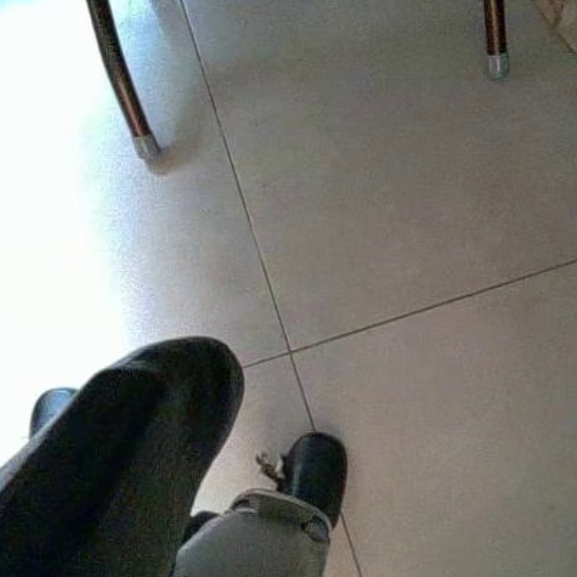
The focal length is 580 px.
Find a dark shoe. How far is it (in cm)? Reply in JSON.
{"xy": [317, 458], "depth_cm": 59.0}
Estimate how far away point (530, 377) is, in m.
0.635
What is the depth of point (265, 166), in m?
0.654
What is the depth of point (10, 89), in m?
0.654
